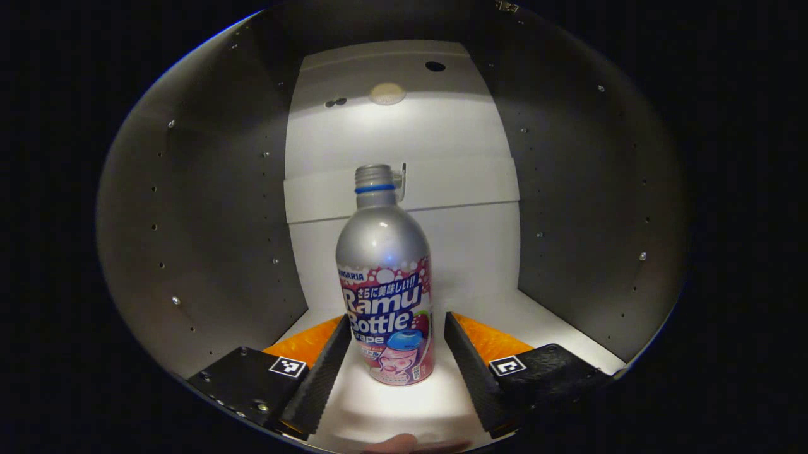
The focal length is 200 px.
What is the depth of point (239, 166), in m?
0.160
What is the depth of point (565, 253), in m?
0.165
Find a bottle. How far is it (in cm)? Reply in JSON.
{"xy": [386, 284], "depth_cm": 11.0}
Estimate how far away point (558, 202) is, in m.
0.173
